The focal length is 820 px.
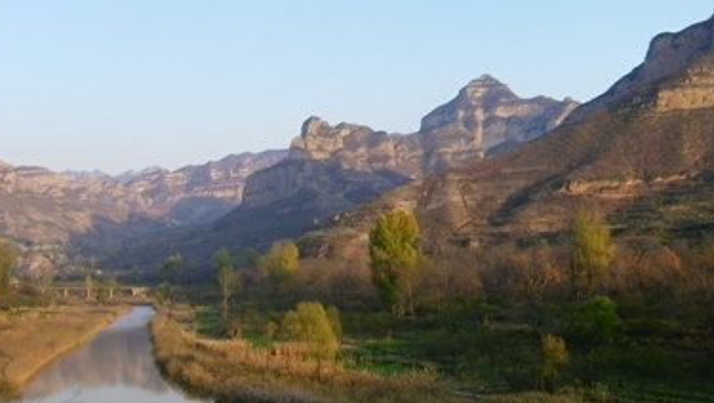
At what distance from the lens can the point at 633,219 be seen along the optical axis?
69.6m

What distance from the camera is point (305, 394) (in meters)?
30.8

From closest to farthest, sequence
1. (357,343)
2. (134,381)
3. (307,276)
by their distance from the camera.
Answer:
(134,381)
(357,343)
(307,276)

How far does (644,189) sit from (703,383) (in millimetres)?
49878

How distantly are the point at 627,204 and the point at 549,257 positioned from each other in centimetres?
1831

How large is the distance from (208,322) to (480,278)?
24638 millimetres

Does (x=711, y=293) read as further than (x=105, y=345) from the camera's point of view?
No

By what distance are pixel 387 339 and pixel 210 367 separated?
14.3m

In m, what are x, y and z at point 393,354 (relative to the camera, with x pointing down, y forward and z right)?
(8.16, 43.38, 1.95)

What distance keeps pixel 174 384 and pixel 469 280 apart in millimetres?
26960

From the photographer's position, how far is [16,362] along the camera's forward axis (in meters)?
40.1

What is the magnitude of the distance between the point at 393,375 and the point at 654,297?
15.9 meters

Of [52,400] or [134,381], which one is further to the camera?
[134,381]

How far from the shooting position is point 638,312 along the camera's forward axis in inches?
1545

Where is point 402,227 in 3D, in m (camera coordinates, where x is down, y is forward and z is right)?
(1.82, 57.27, 3.24)

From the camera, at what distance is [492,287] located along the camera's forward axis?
192 feet

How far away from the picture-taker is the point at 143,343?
186 ft

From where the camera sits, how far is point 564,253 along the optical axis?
5894 centimetres

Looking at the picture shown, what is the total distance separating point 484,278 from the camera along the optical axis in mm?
60758

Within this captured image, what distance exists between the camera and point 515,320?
153 feet

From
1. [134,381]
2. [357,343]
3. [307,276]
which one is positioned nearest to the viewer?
[134,381]

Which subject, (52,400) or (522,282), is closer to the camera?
(52,400)

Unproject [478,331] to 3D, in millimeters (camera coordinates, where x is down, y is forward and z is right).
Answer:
(6870, 42540, 6420)
